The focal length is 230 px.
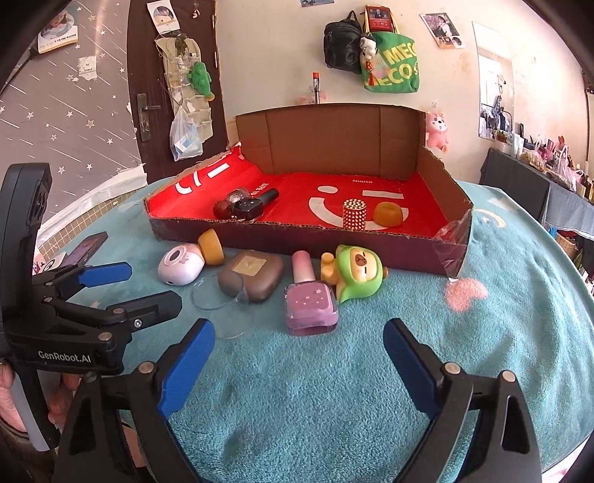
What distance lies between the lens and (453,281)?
0.553 ft

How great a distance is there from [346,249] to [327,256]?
15 millimetres

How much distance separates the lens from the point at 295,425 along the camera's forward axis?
0.323ft

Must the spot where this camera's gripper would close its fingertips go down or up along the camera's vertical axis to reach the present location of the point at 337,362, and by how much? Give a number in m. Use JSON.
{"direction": "down", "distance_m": 0.029}

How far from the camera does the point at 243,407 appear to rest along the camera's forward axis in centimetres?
10.8

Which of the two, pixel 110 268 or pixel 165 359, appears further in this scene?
pixel 110 268

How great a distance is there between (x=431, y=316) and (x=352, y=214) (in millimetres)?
129

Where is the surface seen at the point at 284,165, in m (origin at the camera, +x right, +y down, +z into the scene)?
(-0.026, -0.184, 0.430)

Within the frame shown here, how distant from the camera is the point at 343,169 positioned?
0.40 m

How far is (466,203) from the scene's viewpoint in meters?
0.14

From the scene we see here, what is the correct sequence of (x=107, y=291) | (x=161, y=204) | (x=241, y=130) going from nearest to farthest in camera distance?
(x=107, y=291), (x=161, y=204), (x=241, y=130)

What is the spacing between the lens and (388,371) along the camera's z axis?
119 millimetres

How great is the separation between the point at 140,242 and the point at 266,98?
141.4 cm

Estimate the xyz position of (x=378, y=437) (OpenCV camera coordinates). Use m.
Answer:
(0.043, 0.094, 0.087)

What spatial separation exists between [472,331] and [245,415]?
0.540ft

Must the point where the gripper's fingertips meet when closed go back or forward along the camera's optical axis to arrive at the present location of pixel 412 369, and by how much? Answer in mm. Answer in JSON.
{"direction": "back", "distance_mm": 58}

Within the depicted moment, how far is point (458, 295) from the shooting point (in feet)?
0.51

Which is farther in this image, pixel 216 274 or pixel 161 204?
pixel 161 204

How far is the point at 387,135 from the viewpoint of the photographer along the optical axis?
330 mm

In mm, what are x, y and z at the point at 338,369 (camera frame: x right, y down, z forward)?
(25, 68, 126)

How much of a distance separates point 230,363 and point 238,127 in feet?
1.44

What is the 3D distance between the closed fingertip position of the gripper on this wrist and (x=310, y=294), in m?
0.03

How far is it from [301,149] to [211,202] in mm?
199

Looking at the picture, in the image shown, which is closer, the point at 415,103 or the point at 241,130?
the point at 241,130

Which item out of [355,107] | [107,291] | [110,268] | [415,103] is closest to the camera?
[110,268]

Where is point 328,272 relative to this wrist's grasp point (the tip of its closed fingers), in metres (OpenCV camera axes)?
(0.021, -0.026, 0.033)

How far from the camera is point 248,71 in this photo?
112.9 centimetres
